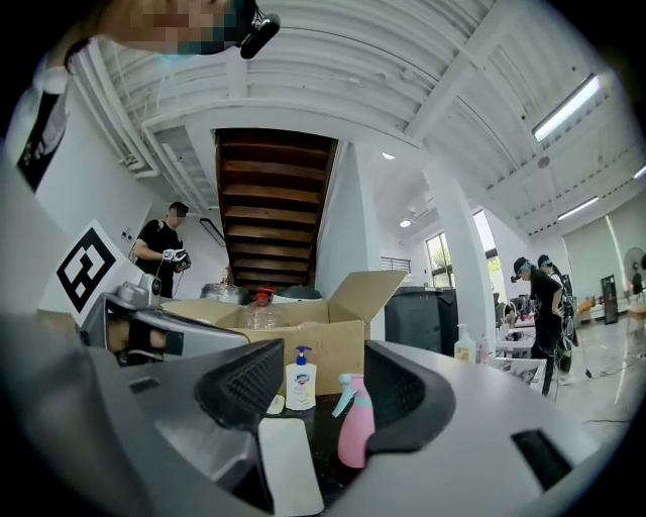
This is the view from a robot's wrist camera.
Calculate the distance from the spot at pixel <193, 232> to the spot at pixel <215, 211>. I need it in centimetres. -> ~61.5 cm
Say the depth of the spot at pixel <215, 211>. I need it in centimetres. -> ~221.9 cm
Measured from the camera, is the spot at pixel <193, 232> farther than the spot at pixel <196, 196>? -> Yes
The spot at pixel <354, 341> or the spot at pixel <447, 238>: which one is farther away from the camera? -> The spot at pixel <447, 238>
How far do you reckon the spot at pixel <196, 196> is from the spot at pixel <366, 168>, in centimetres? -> ~229.8 cm
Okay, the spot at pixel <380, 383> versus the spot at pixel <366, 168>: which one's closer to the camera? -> The spot at pixel <380, 383>
